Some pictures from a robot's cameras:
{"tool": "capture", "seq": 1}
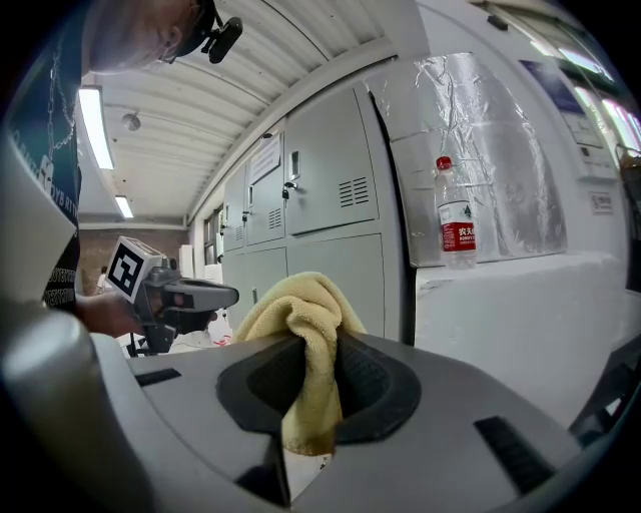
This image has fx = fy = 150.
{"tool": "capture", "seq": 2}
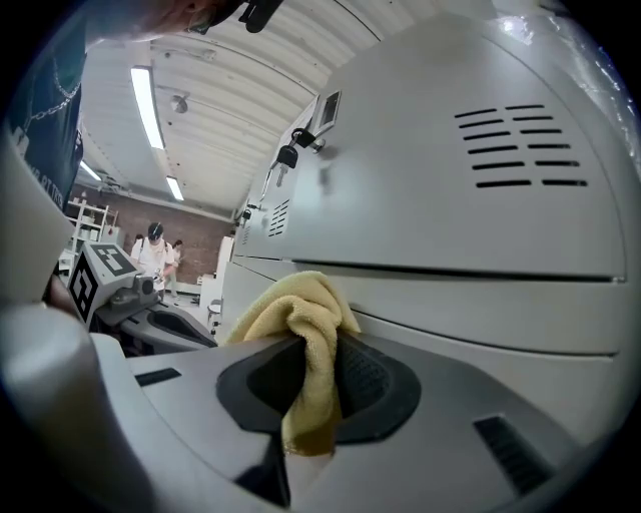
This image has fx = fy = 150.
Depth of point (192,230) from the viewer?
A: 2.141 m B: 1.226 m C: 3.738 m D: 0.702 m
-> C
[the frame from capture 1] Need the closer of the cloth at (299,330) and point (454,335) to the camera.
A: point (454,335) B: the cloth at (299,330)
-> B
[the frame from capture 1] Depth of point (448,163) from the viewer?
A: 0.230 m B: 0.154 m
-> A
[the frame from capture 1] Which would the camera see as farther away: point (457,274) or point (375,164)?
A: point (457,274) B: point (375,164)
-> B
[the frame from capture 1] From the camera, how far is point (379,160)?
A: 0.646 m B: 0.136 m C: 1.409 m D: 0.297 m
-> D
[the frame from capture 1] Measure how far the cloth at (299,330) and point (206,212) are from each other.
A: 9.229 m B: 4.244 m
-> B
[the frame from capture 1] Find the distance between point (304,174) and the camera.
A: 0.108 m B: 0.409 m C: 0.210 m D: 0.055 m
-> B
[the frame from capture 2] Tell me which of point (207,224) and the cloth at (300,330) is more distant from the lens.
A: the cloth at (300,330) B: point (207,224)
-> B
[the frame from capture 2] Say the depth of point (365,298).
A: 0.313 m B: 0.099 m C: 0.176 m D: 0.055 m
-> B
